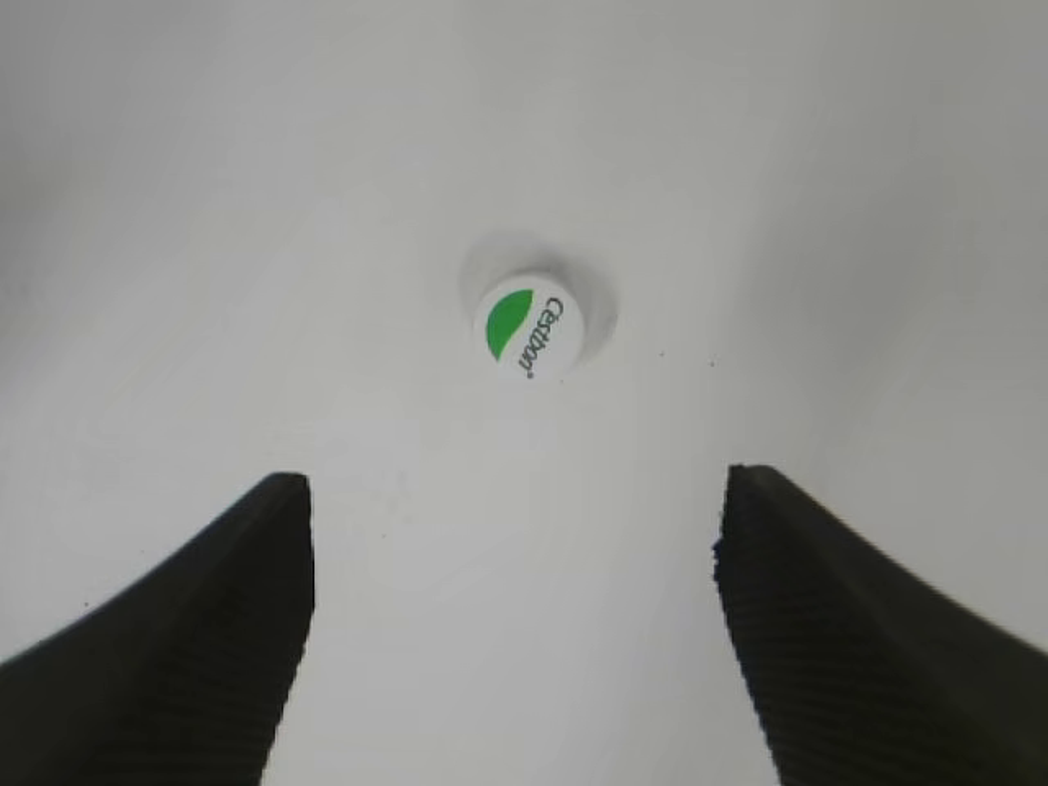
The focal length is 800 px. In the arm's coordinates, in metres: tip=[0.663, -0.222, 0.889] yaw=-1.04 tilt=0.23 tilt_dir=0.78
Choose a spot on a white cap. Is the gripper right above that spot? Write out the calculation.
White cap: pixel (529, 326)
Going straight down, the gripper lands at: (533, 388)
Error right in the picture ≈ -0.001 m
Error up in the picture ≈ 0.016 m
Picture right, in the arm's axes = (cos(yaw), sin(yaw)) = (cos(-1.04), sin(-1.04)) = (0.506, -0.862)
Picture up, in the arm's axes = (-sin(yaw), cos(yaw)) = (0.862, 0.506)
Move = error right · picture right + error up · picture up = -0.001 · (0.506, -0.862) + 0.016 · (0.862, 0.506) = (0.013, 0.009) m
Target = tip + move = (0.663, -0.222) + (0.013, 0.009) = (0.676, -0.213) m
Length of the move = √(0.013² + 0.009²) = 0.016 m
Lined up (within 0.02 m)? 0.016 < 0.02, so yes
